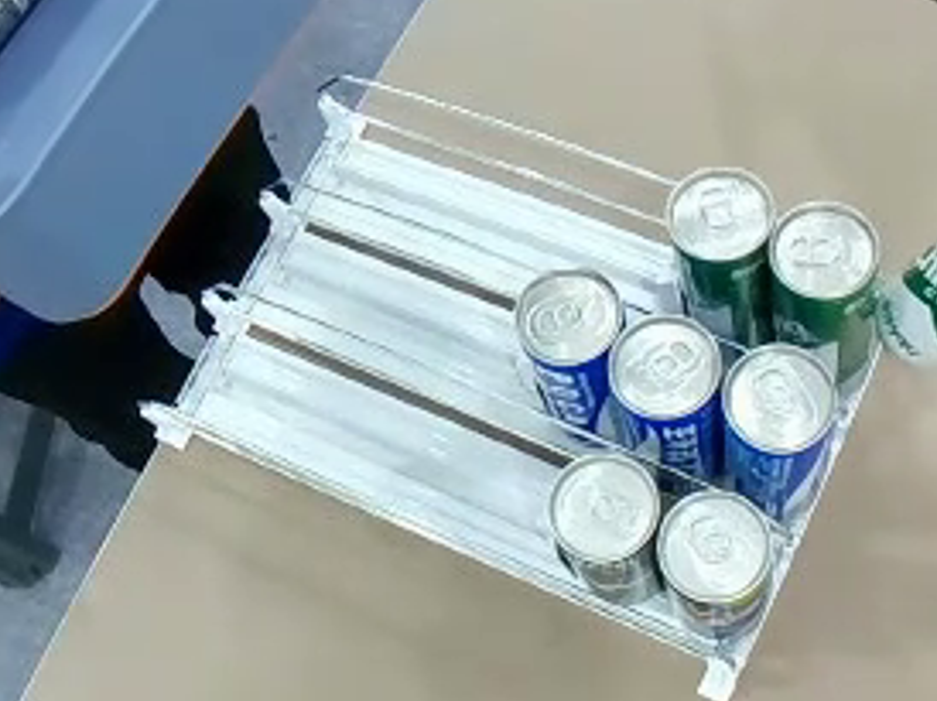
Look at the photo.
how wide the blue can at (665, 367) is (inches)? 1.8 in.
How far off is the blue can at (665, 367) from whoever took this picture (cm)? 55.3 cm.
